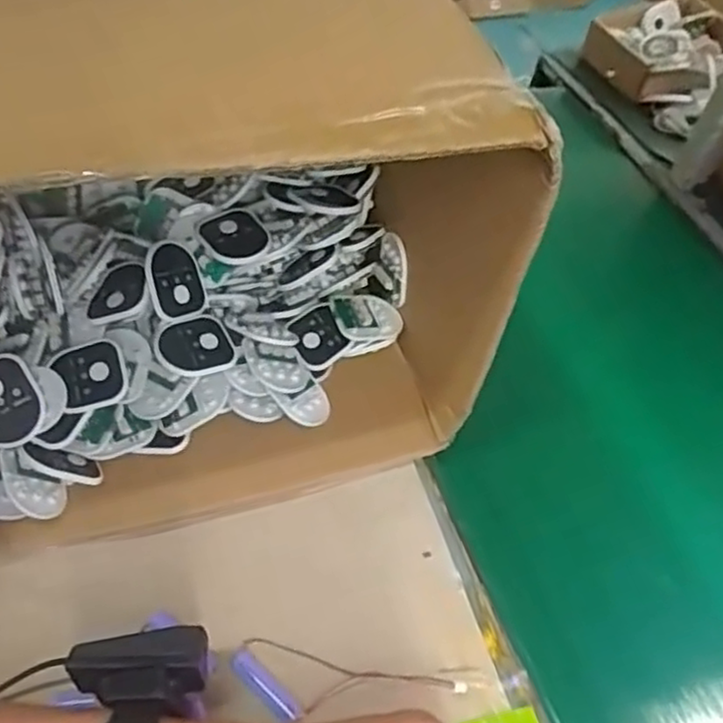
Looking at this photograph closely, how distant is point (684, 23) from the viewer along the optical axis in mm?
959

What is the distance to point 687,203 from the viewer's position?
31.24 inches

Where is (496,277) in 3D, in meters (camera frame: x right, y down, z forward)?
(0.077, -0.049, 0.416)

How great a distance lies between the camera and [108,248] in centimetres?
48.3

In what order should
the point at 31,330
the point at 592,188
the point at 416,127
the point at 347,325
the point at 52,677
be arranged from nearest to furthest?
1. the point at 416,127
2. the point at 52,677
3. the point at 31,330
4. the point at 347,325
5. the point at 592,188

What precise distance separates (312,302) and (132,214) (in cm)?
16.3

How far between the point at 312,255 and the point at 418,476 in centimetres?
18.9

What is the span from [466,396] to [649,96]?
607mm

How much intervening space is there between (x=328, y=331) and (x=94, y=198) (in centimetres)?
21.6

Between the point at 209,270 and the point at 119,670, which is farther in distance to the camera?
the point at 209,270

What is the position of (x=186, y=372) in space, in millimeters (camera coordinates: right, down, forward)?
(-127, 8, 490)

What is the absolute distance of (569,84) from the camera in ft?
3.213

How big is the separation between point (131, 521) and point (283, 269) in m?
0.231

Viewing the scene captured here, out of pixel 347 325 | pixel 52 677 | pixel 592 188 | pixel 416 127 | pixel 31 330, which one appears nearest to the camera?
pixel 416 127

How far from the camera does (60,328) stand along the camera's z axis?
493 millimetres

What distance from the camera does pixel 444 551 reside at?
487 millimetres

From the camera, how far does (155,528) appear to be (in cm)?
47.5

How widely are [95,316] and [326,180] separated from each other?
212 mm

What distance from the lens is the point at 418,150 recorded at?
1.051ft

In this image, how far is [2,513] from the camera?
0.449 m

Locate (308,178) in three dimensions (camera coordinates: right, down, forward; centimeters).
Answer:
(-4.4, -14.5, 54.9)

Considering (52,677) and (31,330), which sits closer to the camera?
(52,677)

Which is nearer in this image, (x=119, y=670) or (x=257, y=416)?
(x=119, y=670)
